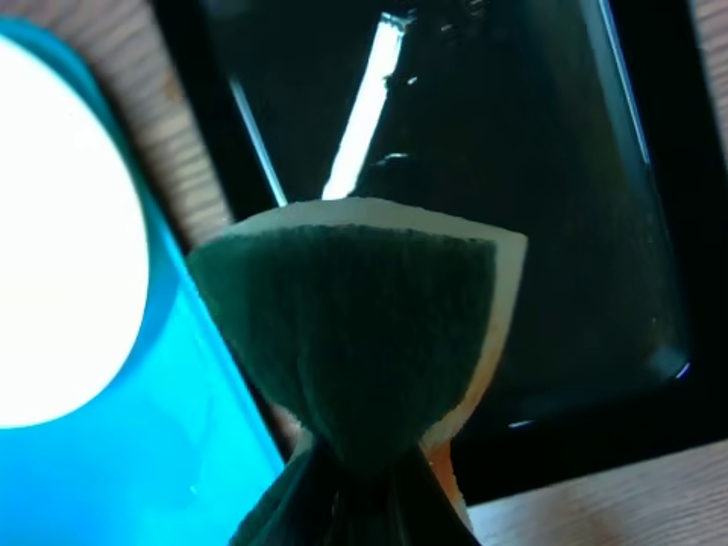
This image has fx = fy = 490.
camera range to pixel x=537, y=196: 22.6 cm
est. distance pixel x=293, y=251 to pixel x=187, y=369: 20.0 cm
pixel x=668, y=507 distance to camera: 25.1 cm
far object pixel x=299, y=472 vs pixel x=187, y=369: pixel x=187, y=369
pixel x=293, y=251 depth value: 7.6 cm
pixel x=6, y=58 range from camera: 21.0 cm
pixel x=668, y=507 / pixel x=299, y=472 distance: 25.9 cm
depth at pixel x=116, y=273: 23.7 cm
